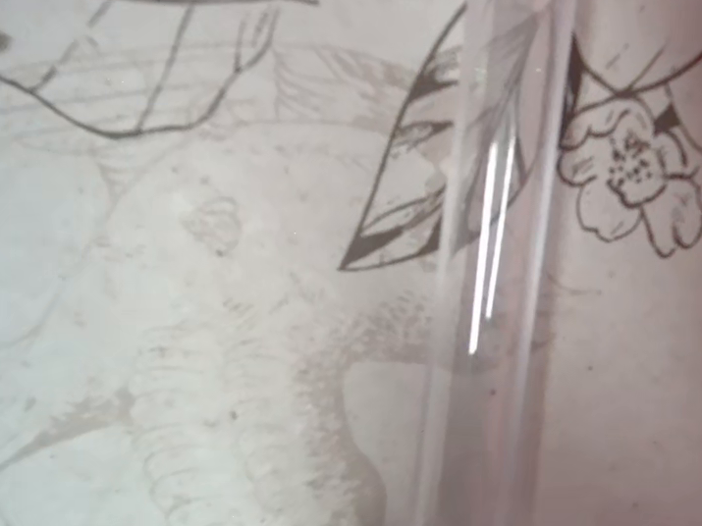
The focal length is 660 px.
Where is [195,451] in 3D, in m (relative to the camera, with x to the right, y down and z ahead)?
(-0.023, 0.028, 0.111)

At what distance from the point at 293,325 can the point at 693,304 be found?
61 millimetres

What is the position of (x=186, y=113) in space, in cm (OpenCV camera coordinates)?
(-2.2, -2.0, 10.1)

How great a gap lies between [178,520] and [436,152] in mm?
70

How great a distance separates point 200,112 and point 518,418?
64mm

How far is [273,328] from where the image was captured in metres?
0.105

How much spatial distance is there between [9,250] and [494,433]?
78 millimetres

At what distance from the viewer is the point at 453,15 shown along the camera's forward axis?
0.091 meters

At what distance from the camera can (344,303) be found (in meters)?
0.102

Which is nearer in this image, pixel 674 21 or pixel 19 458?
pixel 674 21

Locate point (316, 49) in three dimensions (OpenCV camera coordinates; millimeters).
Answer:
(-4, -28, 96)

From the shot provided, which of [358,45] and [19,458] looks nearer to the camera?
[358,45]

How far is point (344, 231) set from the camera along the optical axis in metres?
0.100

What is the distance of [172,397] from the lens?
0.110 metres

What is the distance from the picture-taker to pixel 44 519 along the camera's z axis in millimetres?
118

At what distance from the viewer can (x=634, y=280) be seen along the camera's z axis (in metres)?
0.093

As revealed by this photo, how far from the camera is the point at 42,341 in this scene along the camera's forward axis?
11.2 cm

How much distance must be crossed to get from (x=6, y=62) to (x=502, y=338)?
0.262 feet

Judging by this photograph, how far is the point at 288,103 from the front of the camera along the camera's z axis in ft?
0.320

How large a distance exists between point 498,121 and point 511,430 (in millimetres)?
44

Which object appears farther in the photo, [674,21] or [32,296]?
[32,296]
